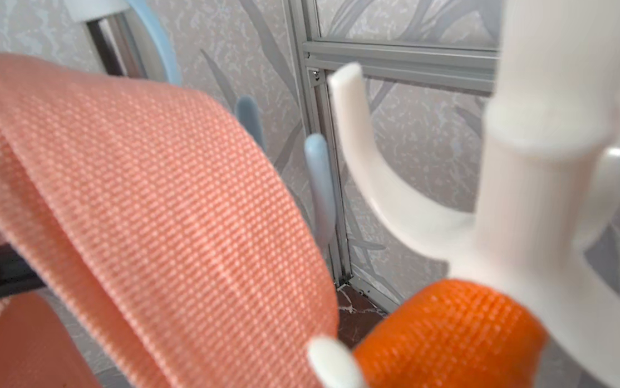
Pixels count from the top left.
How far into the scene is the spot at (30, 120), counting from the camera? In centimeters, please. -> The depth is 6.2 cm.
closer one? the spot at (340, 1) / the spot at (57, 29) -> The spot at (57, 29), by the look of it.
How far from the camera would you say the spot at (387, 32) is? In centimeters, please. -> 44.5 cm or so.
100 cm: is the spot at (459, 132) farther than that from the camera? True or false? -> false
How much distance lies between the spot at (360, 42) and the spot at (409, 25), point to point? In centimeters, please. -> The distance is about 6.8 cm.
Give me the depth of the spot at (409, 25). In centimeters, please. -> I'd estimate 41.9 cm.
